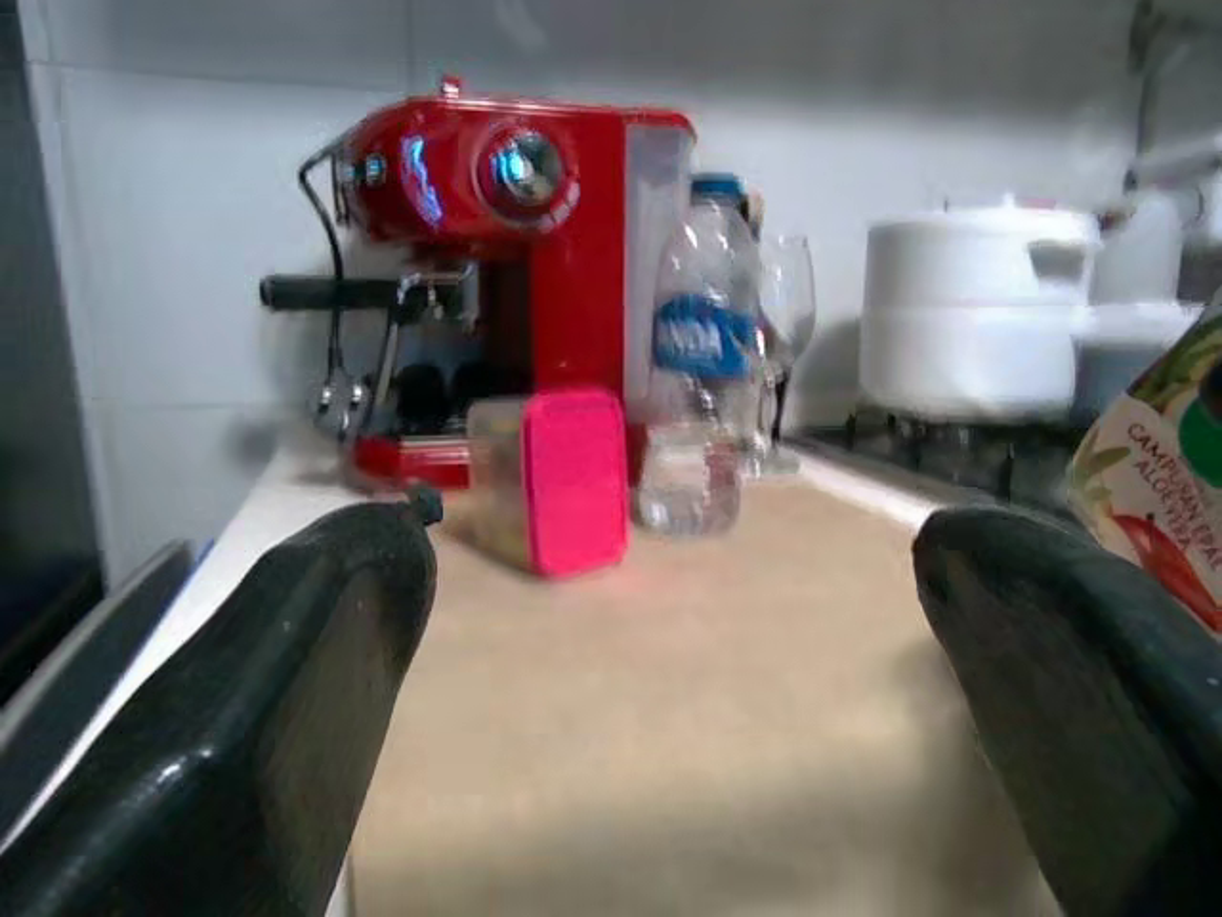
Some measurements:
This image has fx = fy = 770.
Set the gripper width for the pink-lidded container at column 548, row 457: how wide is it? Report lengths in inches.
Around 3.0 in, I'd say.

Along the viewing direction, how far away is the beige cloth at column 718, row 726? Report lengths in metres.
About 0.250 m from the camera.

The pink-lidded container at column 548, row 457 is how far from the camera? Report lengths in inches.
13.6 in or so.

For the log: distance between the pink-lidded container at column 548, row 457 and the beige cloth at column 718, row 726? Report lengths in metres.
Roughly 0.144 m.

